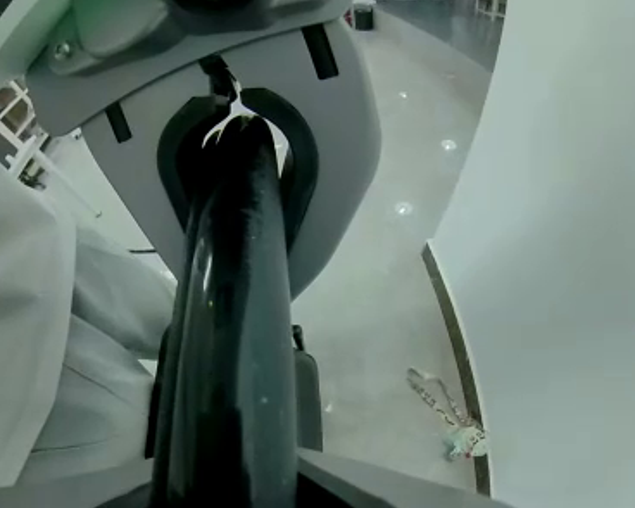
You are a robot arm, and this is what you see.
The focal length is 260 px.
(1) In three-dimensional space, how far apart are pixel (168, 165) and pixel (214, 104) in cm? Digits only.
Solution: 2.6
(2) Who is nearer to the camera, pixel (90, 192) or pixel (385, 204)?
Solution: pixel (385, 204)
(3) Camera-to-pixel (168, 165) range in cm? Digits only.
Solution: 8.3
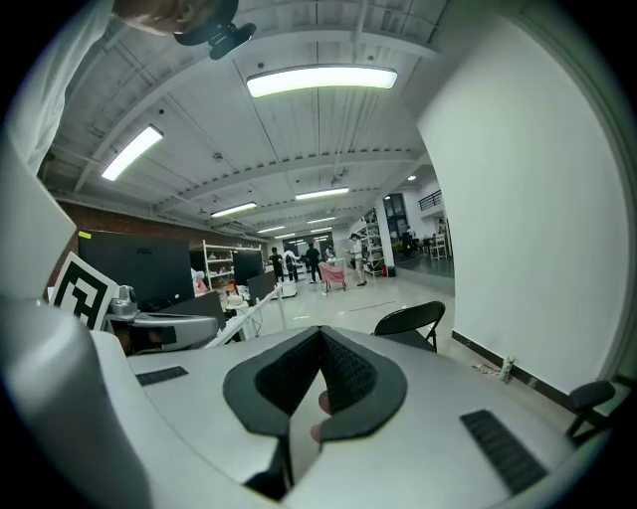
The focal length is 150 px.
(4) In three-dimensional space, how far apart are pixel (228, 161) and pixel (278, 266) in cm? Digits only.
Solution: 310.1
(5) Who is nearer to the camera, pixel (286, 215) or pixel (323, 179)?
Solution: pixel (323, 179)
(6) Camera-to-pixel (337, 160) range in cm? Digits only.
Solution: 234.8
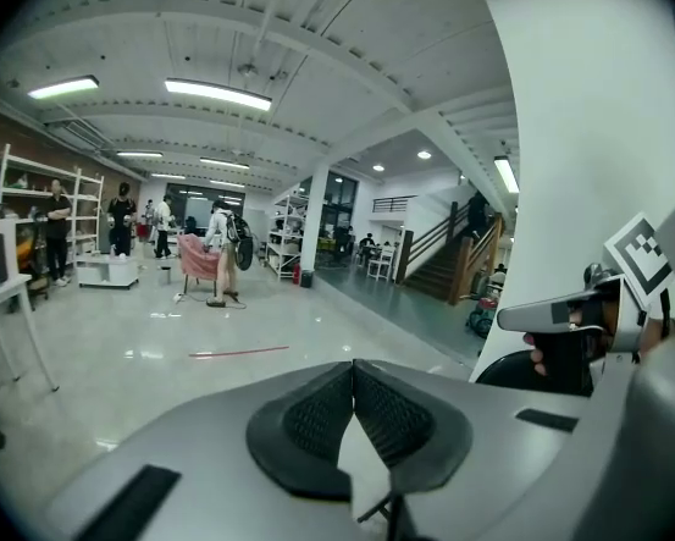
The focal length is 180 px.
(7) In three-dimensional space, how far apart are pixel (332, 359) and pixel (354, 108) in cm? Digits only.
Solution: 302.8
(8) Who is nearer to the camera, pixel (354, 108) or pixel (208, 348)?
Solution: pixel (208, 348)
(9) Camera-to-pixel (236, 112) range in cm? Digits only.
Solution: 220.8
